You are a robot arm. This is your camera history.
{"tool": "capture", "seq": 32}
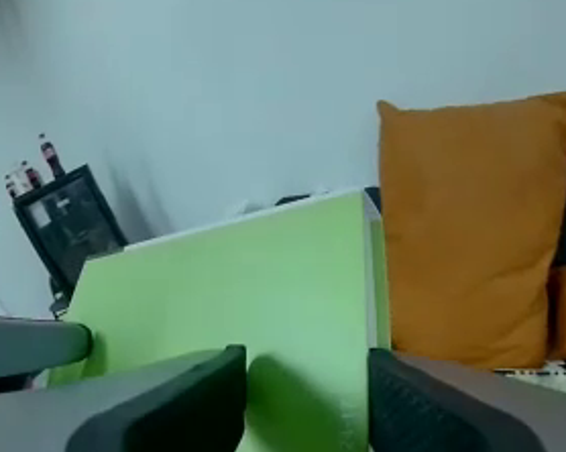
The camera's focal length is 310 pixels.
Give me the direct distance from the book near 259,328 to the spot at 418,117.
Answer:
52.9 cm
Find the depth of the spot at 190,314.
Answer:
12.8 cm
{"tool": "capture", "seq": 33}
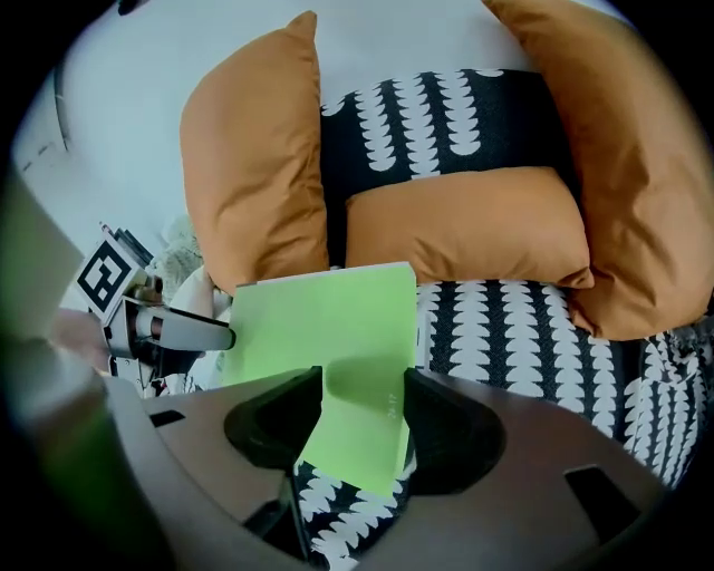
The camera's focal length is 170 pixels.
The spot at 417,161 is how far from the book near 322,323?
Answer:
27.6 cm
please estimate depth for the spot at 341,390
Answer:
9.9 cm
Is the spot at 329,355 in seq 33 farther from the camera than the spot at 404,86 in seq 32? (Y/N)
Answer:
N
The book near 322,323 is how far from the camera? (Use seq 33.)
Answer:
11.7 cm
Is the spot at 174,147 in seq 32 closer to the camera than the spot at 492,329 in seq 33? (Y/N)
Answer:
N
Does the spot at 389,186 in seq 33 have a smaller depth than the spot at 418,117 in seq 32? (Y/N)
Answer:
Y
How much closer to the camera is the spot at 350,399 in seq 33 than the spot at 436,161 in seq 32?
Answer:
37.9 cm
